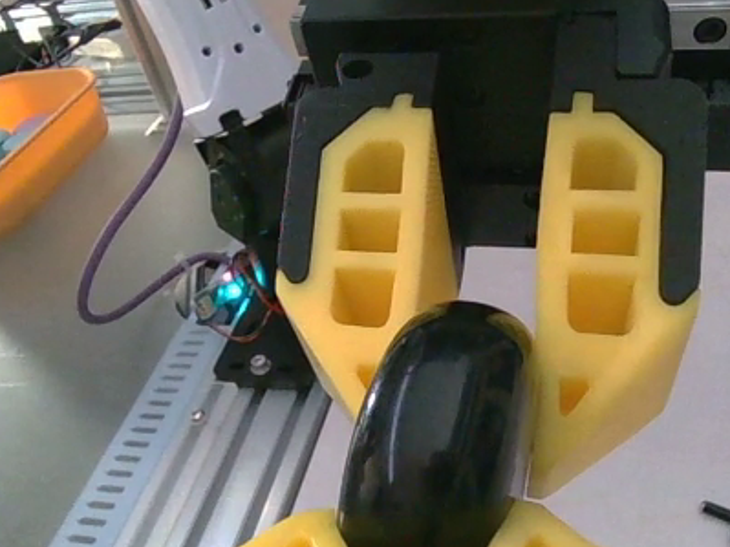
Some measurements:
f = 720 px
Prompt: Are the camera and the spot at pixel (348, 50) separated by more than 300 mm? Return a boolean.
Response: False

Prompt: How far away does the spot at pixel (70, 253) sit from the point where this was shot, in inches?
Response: 25.4 in.

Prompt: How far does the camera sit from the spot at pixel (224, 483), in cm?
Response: 41.9 cm.

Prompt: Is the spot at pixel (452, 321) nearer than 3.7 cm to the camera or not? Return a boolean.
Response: False

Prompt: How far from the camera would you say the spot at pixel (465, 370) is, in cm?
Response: 8.4 cm.

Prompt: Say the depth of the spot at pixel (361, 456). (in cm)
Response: 8.2 cm.

